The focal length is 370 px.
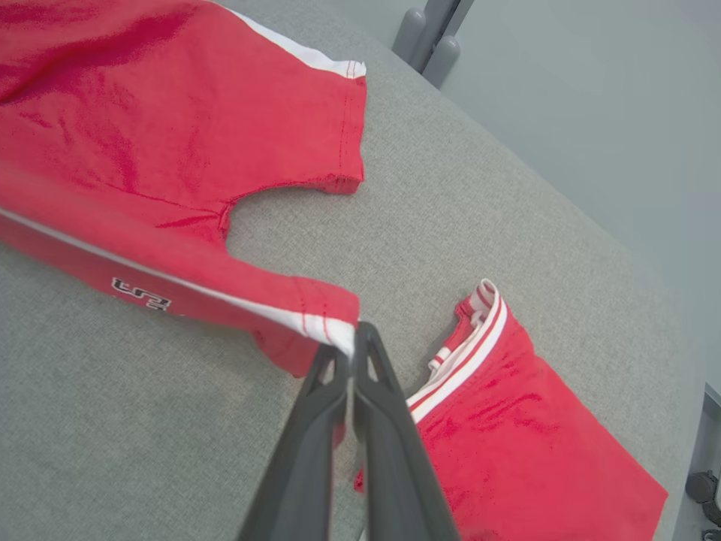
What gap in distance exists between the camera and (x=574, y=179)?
0.668 meters

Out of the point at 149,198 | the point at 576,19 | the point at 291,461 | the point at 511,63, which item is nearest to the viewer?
the point at 291,461

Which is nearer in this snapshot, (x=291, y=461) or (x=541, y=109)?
(x=291, y=461)

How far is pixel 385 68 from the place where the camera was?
37.3 centimetres

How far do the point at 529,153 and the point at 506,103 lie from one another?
97 millimetres

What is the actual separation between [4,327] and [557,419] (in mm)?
340

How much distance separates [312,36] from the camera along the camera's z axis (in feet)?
1.154

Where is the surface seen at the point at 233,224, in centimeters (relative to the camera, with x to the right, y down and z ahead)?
(-8.5, -3.0, 24.7)

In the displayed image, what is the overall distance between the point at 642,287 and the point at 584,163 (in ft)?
1.126

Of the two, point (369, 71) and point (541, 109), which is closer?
point (369, 71)

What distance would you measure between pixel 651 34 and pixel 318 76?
45.5cm

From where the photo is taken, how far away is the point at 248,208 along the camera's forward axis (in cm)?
25.5

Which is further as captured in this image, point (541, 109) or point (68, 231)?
point (541, 109)

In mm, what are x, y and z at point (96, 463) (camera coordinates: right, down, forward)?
(-145, 105, 186)

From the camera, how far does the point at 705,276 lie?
635 millimetres

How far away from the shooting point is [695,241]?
611 millimetres

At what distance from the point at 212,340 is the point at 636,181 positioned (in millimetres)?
680

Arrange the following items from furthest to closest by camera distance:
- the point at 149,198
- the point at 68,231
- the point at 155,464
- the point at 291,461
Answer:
the point at 149,198 > the point at 155,464 > the point at 68,231 > the point at 291,461

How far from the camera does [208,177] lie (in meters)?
0.243

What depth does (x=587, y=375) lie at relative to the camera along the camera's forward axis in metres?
0.295

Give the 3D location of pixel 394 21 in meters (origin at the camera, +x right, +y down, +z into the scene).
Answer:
(0.058, -0.429, 0.675)

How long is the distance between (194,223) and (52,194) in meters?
0.088

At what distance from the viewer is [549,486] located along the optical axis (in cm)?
21.5
